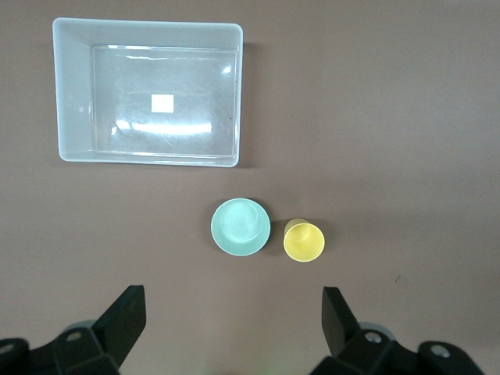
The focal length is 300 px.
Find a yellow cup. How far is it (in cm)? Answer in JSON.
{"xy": [305, 240], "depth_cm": 61.2}
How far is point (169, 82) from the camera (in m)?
0.612
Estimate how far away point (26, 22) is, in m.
0.596
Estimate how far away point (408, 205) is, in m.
0.648
